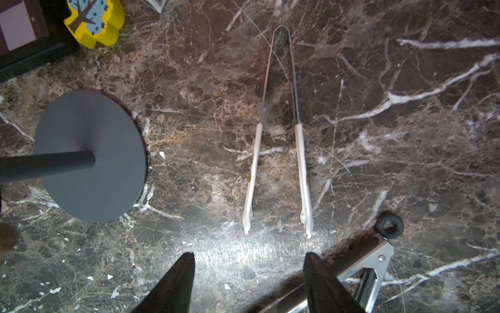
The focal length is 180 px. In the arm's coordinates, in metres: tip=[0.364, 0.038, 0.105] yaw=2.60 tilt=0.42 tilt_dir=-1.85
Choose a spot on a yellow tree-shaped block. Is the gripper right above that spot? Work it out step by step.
Yellow tree-shaped block: pixel (94, 22)
Where the gripper would land: (259, 206)
Offset right in the image ≈ -0.159 m
Offset up in the image ≈ 0.171 m
Image right, in the arm's axes = (cos(yaw), sin(yaw)) = (cos(2.60), sin(2.60)) = (-0.857, 0.516)
Image up, in the arm's axes = (-sin(yaw), cos(yaw)) = (-0.516, -0.857)
Move = offset right × image right + offset up × image up = -0.159 × (-0.857, 0.516) + 0.171 × (-0.516, -0.857) = (0.048, -0.229) m
Goal = tip + move = (0.364, 0.038) + (0.048, -0.229) = (0.412, -0.191) m
Length of the move = √(0.048² + (-0.229)²) = 0.234 m
Lined up (within 0.02 m)? 0.234 ≥ 0.02, so no
